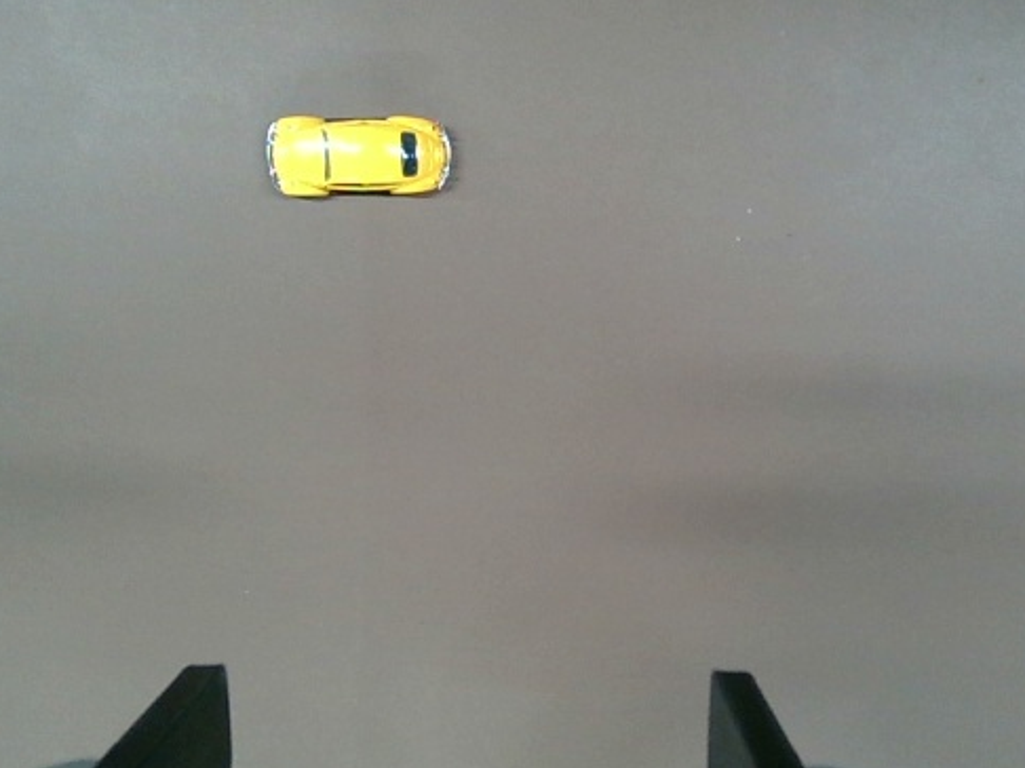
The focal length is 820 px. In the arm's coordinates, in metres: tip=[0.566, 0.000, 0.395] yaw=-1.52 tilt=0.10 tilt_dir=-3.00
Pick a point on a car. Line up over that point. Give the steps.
Car: at (359, 159)
Going straight down, the gripper lands at: (502, 354)
Error right in the picture ~ -0.082 m
Error up in the picture ~ 0.126 m
Picture right, in the arm's axes = (cos(yaw), sin(yaw)) = (cos(-1.52), sin(-1.52)) = (0.051, -0.999)
Picture up, in the arm's axes = (-sin(yaw), cos(yaw)) = (0.999, 0.051)
Move = error right * picture right + error up * picture up = -0.082 * (0.051, -0.999) + 0.126 * (0.999, 0.051) = (0.122, 0.088) m
Goal = tip + move = (0.566, 0.000) + (0.122, 0.088) = (0.688, 0.088) m
Length of the move = sqrt(0.122**2 + 0.088**2) = 0.150 m
Lined up before moving (within 0.02 m)? 0.150 >= 0.02, so no
